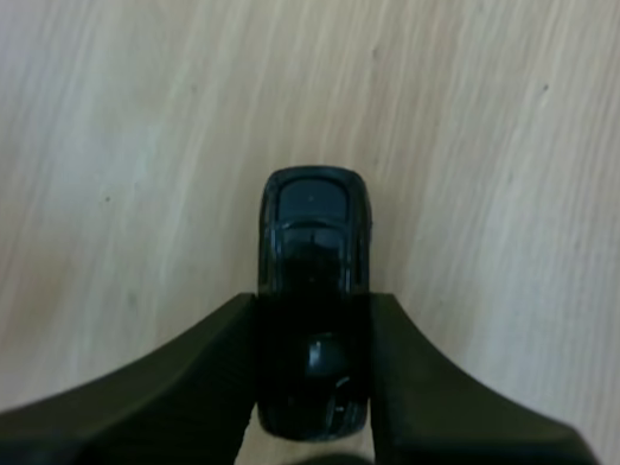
With the gripper opened to 1 cm, will the small black toy car at (314, 224) fit between the fingers?
Options: Yes | No
Answer: No
depth from camera for the small black toy car at (314, 224)
Options: 110 cm | 23 cm | 11 cm | 51 cm
Answer: 11 cm
Need the small black toy car at (314, 224)'s length.
Options: 14 cm | 30 cm | 6 cm
Answer: 6 cm
